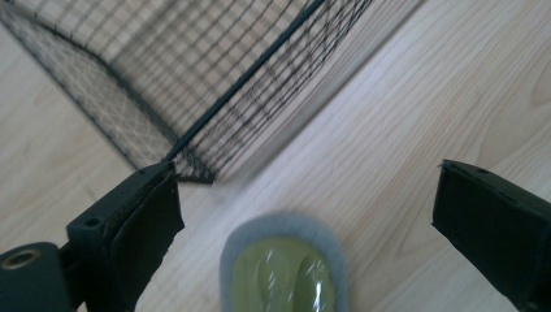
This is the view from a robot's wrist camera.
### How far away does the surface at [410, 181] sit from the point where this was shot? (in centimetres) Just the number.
18.5

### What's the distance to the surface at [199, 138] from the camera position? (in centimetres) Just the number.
21.0

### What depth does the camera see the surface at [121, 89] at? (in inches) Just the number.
8.9

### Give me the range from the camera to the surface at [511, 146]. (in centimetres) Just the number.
17.8

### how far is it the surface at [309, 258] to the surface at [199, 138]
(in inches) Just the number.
4.5

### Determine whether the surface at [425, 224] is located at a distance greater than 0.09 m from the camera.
Yes

